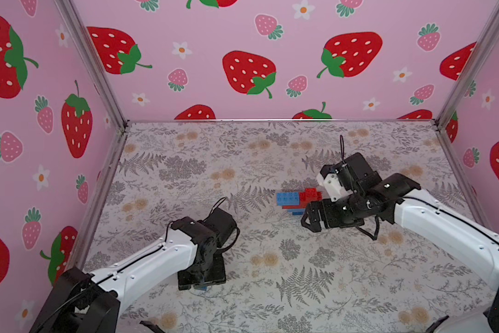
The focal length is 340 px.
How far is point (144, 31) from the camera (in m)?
0.994
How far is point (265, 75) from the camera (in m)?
1.126
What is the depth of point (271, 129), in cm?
121.4
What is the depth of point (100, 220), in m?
0.985
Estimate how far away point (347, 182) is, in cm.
67.4
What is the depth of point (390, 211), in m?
0.581
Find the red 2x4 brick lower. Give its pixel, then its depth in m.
(311, 195), 0.924 m
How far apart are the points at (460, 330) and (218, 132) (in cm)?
89.4
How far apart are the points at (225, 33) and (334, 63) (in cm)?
35.7
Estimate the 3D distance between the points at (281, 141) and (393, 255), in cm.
50.9
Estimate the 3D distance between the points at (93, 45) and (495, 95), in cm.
122.2
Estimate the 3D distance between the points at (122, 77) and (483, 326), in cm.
114.1
